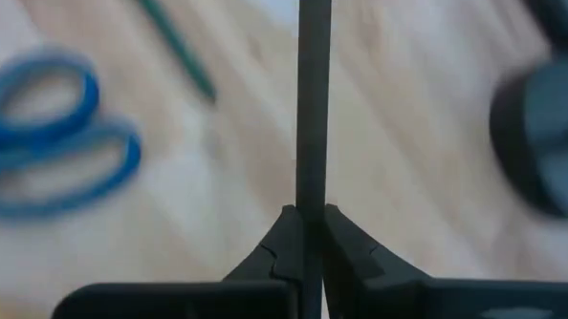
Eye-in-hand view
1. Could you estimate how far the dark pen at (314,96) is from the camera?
9.5 cm
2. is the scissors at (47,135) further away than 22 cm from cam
No
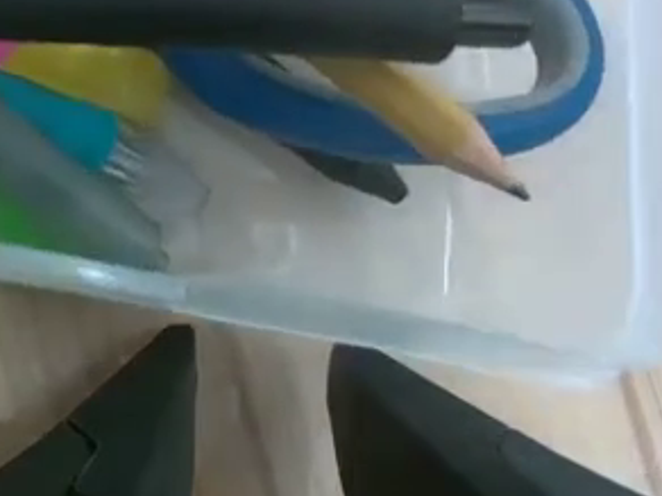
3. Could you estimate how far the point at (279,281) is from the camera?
11.9 cm
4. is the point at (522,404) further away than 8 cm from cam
Yes
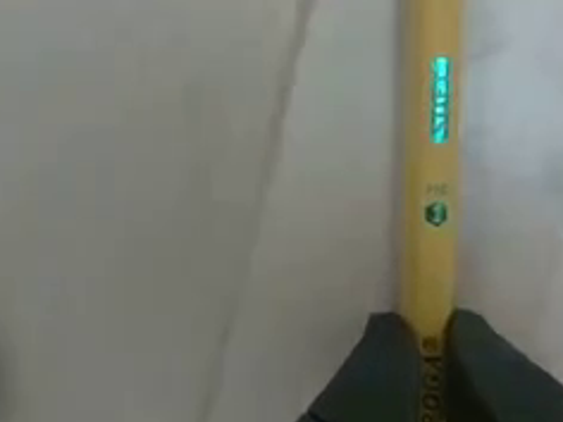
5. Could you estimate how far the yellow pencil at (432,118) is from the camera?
9.7 cm
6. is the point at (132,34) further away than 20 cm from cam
No
